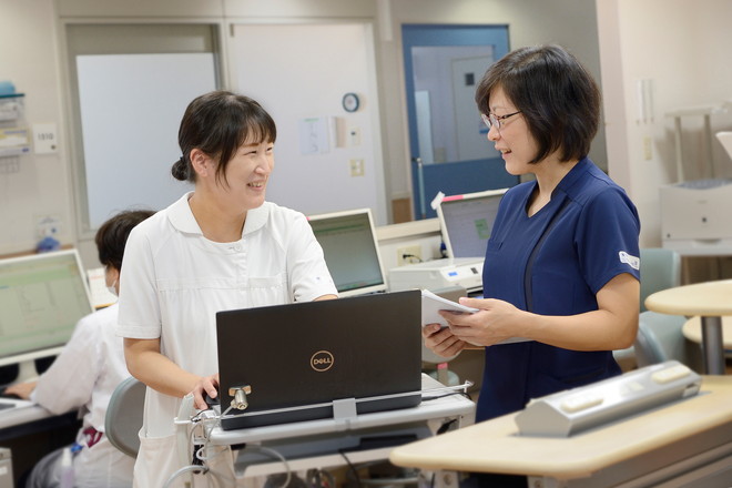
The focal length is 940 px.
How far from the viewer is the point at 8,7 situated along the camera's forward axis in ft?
16.8

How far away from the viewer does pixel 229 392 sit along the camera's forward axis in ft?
5.17

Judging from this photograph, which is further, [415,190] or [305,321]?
[415,190]

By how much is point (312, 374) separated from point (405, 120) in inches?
205

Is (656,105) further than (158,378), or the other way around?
(656,105)

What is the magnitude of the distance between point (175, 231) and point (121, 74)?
3.83m

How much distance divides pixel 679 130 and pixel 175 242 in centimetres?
457

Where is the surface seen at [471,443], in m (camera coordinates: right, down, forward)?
(0.16, 0.30, 1.43)

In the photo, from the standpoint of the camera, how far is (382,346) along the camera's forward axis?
163 cm

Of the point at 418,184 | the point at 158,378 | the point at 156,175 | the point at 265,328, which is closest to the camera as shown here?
the point at 265,328

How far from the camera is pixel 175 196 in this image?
5.79 m

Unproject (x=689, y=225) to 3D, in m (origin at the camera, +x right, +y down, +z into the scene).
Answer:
(1.92, -0.11, 5.55)

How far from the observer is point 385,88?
6562 mm

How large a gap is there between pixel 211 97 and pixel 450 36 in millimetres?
5060

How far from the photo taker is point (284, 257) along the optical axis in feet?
6.86

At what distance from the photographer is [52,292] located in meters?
3.78

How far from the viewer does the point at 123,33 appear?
5.60 m

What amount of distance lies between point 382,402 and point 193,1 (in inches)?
183

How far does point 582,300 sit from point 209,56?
4.57 meters

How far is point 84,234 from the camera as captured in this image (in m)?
5.40

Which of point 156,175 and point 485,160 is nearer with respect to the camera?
point 156,175

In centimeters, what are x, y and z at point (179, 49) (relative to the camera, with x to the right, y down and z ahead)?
(-116, -121, 581)

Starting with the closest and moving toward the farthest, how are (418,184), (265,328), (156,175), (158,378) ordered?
(265,328), (158,378), (156,175), (418,184)
